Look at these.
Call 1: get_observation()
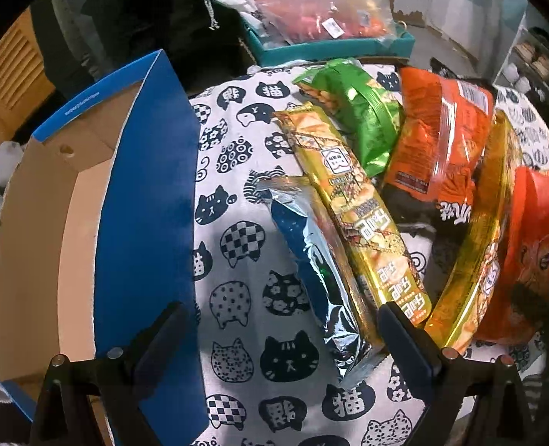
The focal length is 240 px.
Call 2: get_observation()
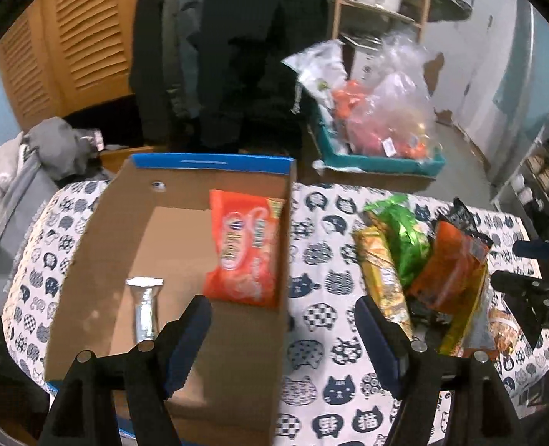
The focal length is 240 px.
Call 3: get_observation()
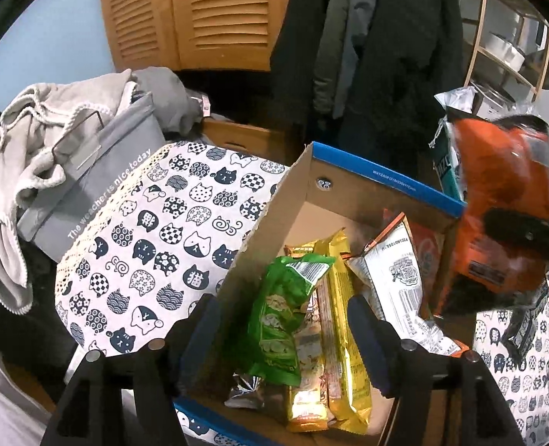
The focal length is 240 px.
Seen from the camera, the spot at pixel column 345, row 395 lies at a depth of 16.8 cm.
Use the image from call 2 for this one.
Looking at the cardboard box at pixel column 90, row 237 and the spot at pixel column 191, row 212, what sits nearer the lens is the cardboard box at pixel column 90, row 237.
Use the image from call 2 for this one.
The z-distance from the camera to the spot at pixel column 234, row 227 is 28.5 cm.
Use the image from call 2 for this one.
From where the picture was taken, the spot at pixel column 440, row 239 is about 25.6 cm away.
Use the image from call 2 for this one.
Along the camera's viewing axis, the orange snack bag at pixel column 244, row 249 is 27.1 cm out.
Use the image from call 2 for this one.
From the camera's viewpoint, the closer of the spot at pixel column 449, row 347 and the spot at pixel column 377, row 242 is the spot at pixel column 449, row 347.
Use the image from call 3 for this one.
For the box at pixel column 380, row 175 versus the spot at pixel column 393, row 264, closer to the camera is the spot at pixel column 393, row 264.
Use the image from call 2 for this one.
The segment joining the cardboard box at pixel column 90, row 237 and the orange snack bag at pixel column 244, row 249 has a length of 18.8 cm.
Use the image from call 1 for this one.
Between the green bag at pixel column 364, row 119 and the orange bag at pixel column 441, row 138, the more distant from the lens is the green bag.
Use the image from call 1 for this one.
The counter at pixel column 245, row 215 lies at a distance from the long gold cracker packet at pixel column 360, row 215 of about 8.8 cm.
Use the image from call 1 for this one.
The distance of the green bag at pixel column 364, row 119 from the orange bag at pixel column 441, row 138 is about 6.9 cm.
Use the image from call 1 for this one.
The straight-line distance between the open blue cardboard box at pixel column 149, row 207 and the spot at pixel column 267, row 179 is 9.3 cm.
